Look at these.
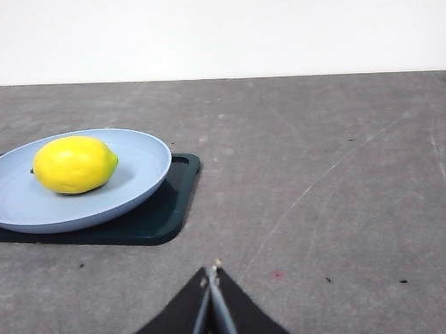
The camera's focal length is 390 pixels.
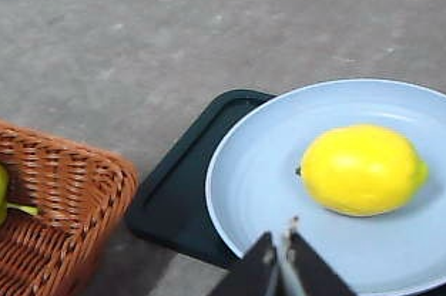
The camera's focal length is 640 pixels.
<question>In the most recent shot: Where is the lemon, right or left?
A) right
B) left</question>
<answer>A</answer>
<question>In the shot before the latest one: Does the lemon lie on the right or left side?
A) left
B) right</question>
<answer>A</answer>
